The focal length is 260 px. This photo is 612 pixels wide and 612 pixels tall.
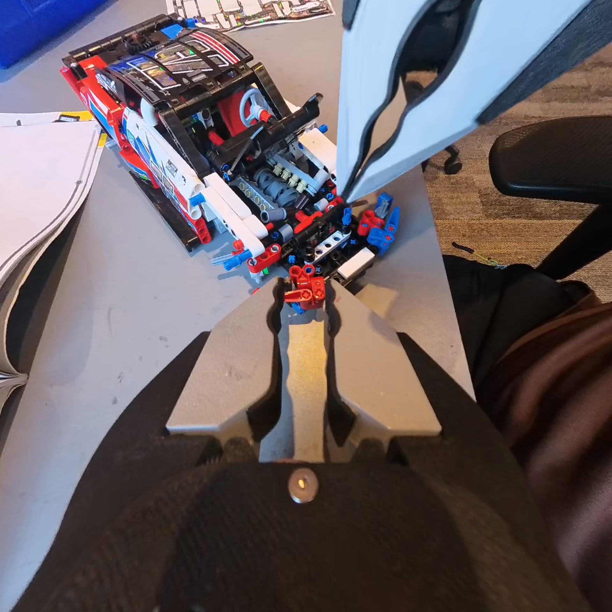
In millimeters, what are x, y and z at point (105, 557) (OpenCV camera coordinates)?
(-32, 40, 41)

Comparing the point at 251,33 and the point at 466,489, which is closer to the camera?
the point at 466,489

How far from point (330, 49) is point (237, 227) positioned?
29.6 cm

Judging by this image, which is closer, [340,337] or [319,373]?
[340,337]

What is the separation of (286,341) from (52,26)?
46.7 cm

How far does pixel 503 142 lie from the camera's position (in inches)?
9.29

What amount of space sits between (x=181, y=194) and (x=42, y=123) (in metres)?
0.22

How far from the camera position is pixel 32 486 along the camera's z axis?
0.14 meters

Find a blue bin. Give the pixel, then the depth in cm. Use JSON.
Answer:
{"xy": [32, 26], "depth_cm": 28.3}

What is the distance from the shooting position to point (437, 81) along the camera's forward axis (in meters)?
0.09

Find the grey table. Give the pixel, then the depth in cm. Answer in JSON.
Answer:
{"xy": [116, 314], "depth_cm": 17.2}

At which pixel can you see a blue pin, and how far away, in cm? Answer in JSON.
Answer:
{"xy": [346, 214], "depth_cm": 16.0}

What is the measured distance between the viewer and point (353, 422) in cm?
6.9

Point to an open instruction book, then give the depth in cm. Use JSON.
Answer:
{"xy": [40, 185], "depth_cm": 21.5}

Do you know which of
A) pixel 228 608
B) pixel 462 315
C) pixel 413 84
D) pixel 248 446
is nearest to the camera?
pixel 228 608

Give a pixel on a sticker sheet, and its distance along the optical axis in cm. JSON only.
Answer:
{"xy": [252, 10], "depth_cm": 32.6}

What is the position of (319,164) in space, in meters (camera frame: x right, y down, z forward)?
(0.009, -0.094, 0.170)

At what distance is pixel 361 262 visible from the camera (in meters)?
0.15

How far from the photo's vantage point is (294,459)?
0.458ft

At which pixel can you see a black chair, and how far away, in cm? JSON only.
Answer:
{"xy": [556, 159], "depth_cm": 22.0}

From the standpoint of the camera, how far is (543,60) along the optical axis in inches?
3.11

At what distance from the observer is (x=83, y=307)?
174 millimetres

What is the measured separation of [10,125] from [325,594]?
0.41m
